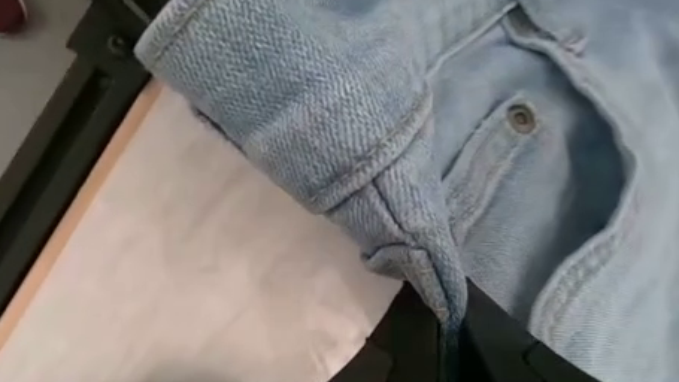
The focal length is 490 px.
the spot at pixel (332, 381) depth value: 6.2 cm
the spot at pixel (332, 381) / the spot at pixel (494, 88) distance: 11.8 cm
sensor-to-spot at pixel (215, 327) distance: 18.4 cm
the spot at pixel (187, 221) ↔ the spot at pixel (672, 257) distance: 17.8 cm
camera depth of the spot at pixel (42, 136): 17.4 cm
distance from camera to the spot at pixel (494, 88): 15.2 cm
viewer distance to the spot at pixel (187, 221): 18.1 cm
depth reading for the spot at pixel (120, 291): 17.9 cm
